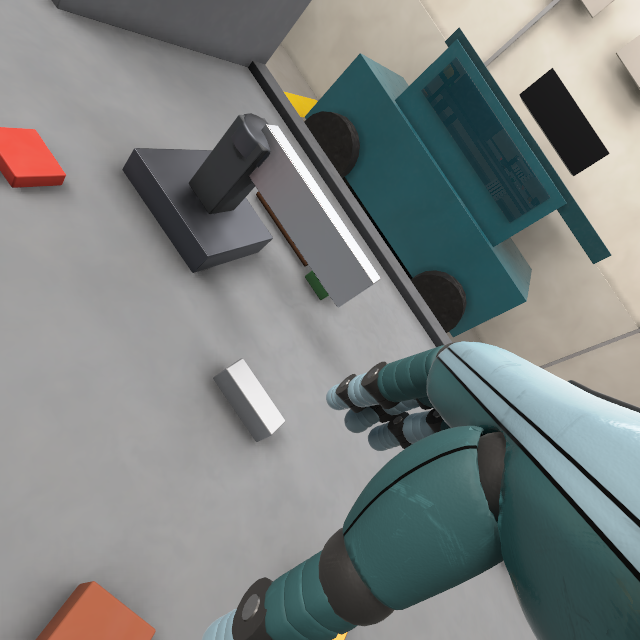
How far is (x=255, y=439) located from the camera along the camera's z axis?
448 mm

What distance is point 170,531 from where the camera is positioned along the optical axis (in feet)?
1.14

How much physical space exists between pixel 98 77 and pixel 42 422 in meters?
0.49

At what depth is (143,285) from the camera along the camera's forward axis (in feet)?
1.45

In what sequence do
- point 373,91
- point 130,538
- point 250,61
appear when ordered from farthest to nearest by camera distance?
point 373,91, point 250,61, point 130,538

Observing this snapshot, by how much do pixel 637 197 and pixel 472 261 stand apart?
4.782ft

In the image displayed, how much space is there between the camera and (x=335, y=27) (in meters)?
3.44

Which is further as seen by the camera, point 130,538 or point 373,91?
point 373,91

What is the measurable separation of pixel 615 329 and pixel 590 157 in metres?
1.57

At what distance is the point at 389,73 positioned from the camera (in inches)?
113.02

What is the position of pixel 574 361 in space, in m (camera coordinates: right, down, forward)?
(2.212, 0.361, 3.420)

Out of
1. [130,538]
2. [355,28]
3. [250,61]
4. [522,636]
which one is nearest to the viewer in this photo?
[130,538]

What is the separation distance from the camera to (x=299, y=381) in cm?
54.6

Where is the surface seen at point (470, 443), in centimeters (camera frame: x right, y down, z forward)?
(2.9, 2.3, 7.5)

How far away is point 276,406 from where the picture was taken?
0.50 meters

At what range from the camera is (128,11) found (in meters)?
0.62

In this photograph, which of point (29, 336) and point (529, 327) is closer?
point (29, 336)

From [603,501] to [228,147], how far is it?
494mm

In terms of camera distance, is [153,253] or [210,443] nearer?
[210,443]

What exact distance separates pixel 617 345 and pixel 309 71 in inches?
142.23

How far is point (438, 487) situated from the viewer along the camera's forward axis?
7.2cm

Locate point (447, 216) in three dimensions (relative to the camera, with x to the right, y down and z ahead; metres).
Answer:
(0.831, -0.675, 2.566)

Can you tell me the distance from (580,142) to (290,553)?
279.7 centimetres
